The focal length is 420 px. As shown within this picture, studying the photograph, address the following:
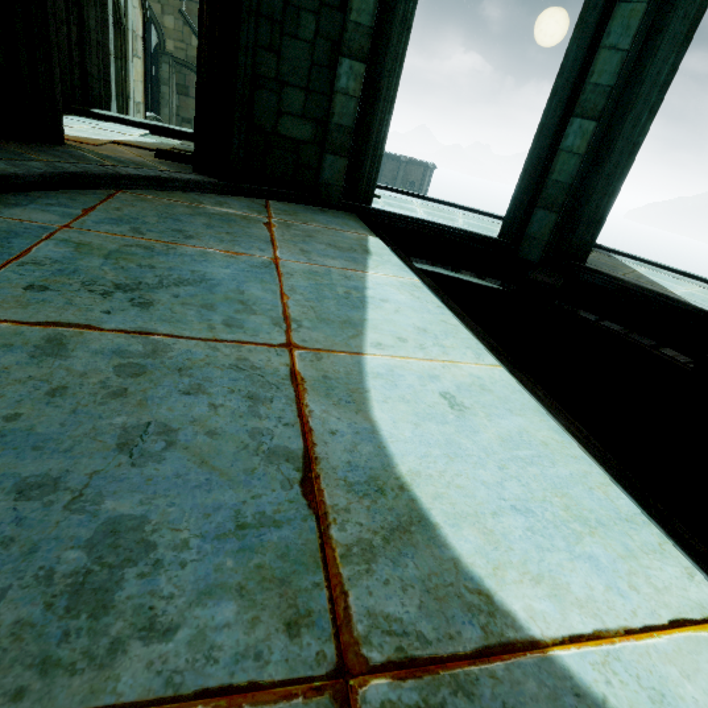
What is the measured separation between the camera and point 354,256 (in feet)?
14.3

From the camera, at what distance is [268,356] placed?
87.5 inches

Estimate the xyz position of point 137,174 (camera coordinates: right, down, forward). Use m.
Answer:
(-2.51, -2.09, 4.95)

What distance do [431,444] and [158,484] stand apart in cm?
109

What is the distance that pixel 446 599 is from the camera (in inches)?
48.3

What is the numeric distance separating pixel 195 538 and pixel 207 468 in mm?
280

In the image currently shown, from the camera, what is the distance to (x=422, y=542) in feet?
4.55

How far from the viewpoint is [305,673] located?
99cm

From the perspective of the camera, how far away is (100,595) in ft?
3.43

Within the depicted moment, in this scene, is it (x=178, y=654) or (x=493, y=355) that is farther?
(x=493, y=355)

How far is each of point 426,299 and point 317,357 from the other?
1625 mm

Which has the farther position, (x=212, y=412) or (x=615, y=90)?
(x=615, y=90)

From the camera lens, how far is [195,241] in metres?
3.65

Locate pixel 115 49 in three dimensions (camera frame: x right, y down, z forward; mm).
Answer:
(-7038, -8999, 12564)

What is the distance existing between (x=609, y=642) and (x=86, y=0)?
1343 cm

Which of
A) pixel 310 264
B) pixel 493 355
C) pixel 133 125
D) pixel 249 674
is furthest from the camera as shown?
pixel 133 125

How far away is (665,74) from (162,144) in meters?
8.21

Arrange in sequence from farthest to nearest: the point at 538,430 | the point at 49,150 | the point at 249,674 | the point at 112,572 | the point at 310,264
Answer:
1. the point at 49,150
2. the point at 310,264
3. the point at 538,430
4. the point at 112,572
5. the point at 249,674

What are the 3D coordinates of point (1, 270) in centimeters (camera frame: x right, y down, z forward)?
(-199, -47, 242)

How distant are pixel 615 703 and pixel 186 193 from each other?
19.0 feet

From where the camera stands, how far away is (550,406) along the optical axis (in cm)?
278

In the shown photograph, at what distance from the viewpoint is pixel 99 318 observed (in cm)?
220

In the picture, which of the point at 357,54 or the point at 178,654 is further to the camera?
the point at 357,54
